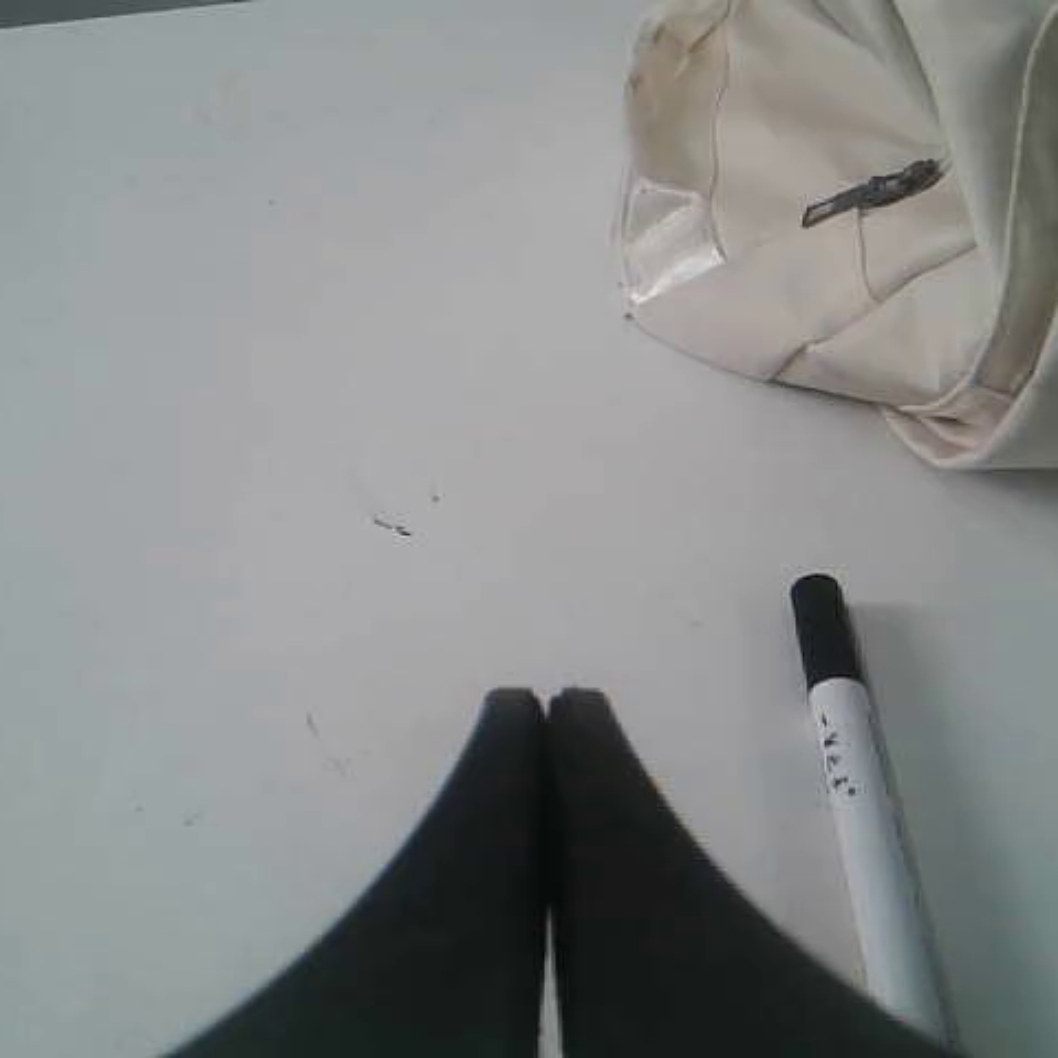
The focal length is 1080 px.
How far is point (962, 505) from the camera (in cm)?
30.3
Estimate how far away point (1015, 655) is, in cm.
26.2
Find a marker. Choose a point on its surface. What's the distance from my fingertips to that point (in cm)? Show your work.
Where the fingertips would meet: pixel (543, 770), depth ≈ 12.0 cm
Marker: pixel (862, 827), depth ≈ 21.9 cm
Forward = object depth - fingertip depth = 21.9 - 12.0 = 9.9 cm
Right of the fingertips ≈ 6.5 cm
Down from the fingertips ≈ 3.8 cm
Distance = √(forward² + right² + down²) = √(9.9² + 6.5² + 3.8²) = 12.4 cm
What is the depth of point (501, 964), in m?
0.068
